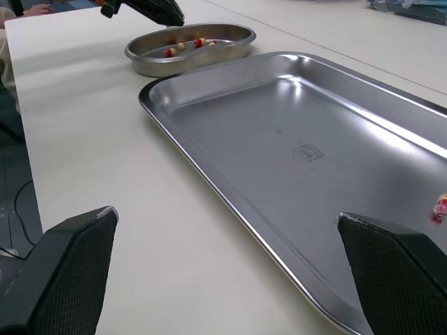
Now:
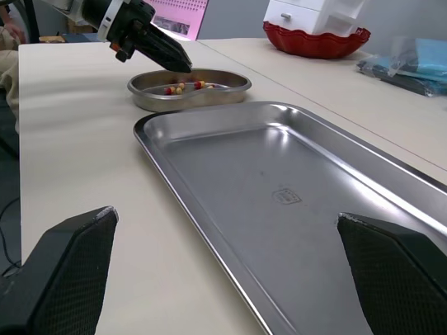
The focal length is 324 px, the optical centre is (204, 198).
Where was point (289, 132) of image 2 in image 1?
[301, 83]
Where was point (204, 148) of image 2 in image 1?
[214, 111]
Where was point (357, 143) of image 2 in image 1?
[377, 86]
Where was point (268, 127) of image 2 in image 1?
[279, 80]
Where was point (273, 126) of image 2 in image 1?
[284, 79]
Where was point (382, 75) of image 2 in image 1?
[396, 8]
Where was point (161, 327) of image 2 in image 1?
[196, 301]
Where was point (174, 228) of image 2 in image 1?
[195, 197]
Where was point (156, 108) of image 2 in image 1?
[158, 73]
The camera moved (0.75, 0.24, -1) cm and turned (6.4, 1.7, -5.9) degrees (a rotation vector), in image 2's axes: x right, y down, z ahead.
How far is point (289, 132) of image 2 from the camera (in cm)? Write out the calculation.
Same point in image 1: (301, 83)
Lens distortion: small
With the camera's turn undone = (301, 83) rotated by (-6.4, -1.7, 5.9) degrees = (297, 133)
Shift in x = 297 - 289 = 8 px, too small to triangulate
Depth by eye ≈ 38.7 cm
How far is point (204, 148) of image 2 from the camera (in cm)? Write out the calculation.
Same point in image 1: (214, 111)
Lens distortion: small
With the camera's turn undone = (214, 111) rotated by (-6.4, -1.7, 5.9) degrees = (211, 150)
Shift in x = 211 - 204 = 7 px, too small to triangulate
Depth by eye ≈ 34.1 cm
